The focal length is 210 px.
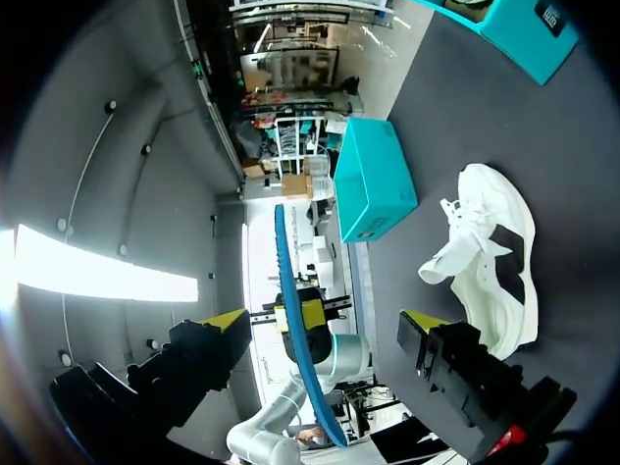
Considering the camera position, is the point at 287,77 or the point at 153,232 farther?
the point at 287,77

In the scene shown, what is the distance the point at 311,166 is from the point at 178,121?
2.54m

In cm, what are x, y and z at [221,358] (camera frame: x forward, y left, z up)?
(6.9, 3.8, -5.2)

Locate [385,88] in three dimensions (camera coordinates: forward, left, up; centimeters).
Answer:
(195.9, -87.8, 177.9)

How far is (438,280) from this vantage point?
0.700ft

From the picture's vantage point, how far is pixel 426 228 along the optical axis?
1.446 feet

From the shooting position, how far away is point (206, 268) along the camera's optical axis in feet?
14.24

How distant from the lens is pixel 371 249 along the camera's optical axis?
2.838 feet

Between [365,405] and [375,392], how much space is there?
80.40 inches

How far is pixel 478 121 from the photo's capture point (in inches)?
8.68

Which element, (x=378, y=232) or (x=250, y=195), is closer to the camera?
(x=378, y=232)

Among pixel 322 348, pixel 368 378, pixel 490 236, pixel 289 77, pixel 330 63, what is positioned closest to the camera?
pixel 490 236

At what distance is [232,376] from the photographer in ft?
13.12

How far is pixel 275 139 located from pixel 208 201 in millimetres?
2382

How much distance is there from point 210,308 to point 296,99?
4609 millimetres

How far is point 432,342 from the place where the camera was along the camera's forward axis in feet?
0.21

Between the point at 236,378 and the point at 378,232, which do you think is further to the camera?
the point at 236,378

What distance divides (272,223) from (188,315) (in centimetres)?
293.8

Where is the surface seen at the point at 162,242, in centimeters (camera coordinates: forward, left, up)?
(279.9, 247.2, -15.1)

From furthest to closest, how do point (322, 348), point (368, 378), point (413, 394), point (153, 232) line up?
point (153, 232), point (368, 378), point (413, 394), point (322, 348)

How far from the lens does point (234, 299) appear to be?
180.31 inches

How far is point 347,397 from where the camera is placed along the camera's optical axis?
1649 millimetres

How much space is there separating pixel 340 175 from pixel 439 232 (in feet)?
1.82
